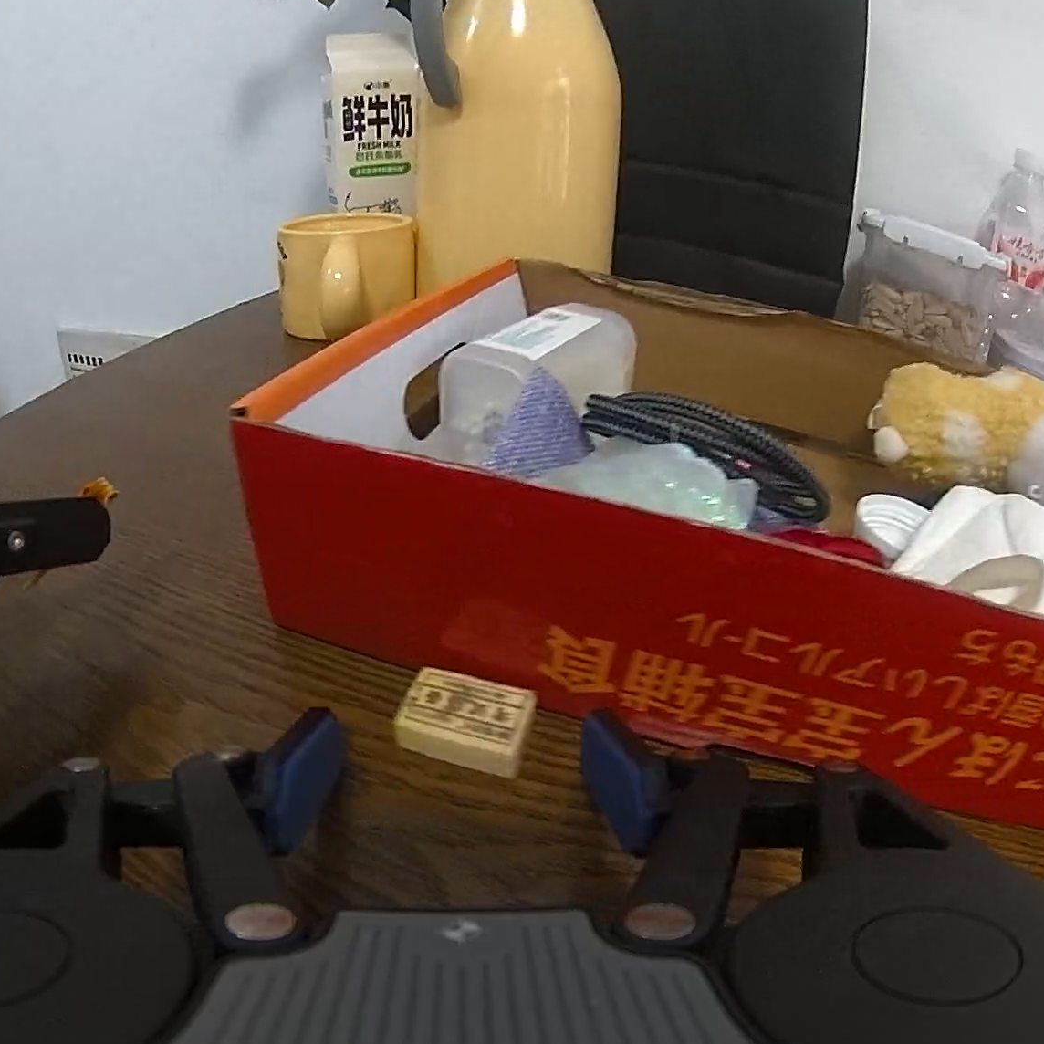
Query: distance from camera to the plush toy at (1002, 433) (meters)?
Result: 0.208 meters
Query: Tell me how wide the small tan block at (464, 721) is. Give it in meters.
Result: 0.022 meters
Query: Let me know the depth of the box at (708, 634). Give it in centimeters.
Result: 14.0 centimeters
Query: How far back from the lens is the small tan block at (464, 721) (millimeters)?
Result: 161 millimeters
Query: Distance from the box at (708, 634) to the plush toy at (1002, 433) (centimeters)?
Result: 19.1 centimeters
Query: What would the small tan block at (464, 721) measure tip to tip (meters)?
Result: 0.032 meters
